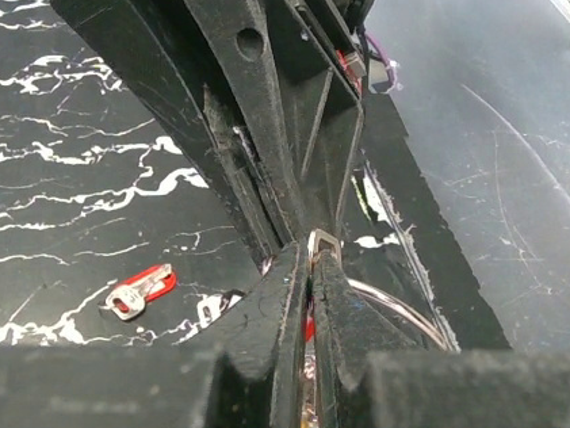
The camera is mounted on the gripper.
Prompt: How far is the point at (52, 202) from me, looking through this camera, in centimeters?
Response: I'd say 42.5 cm.

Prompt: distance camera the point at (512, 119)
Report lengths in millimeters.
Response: Estimated at 606 mm.

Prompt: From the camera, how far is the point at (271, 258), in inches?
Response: 6.5 in or so.

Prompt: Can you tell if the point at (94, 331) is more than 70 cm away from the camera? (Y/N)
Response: N

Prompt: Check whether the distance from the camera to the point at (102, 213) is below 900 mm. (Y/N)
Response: Y

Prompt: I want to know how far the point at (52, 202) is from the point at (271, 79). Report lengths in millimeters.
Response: Straight line: 324 mm.

